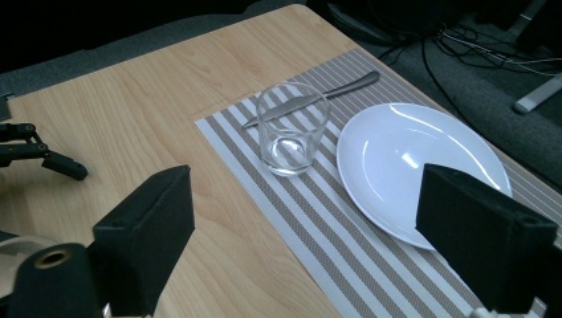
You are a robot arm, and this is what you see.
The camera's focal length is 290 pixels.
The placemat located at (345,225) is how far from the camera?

I'd say 30.8 centimeters.

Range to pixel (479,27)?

About 178.3 centimeters from the camera.

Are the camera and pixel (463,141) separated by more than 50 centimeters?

no

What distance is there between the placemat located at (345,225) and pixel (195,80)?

The distance is about 29.2 centimeters.

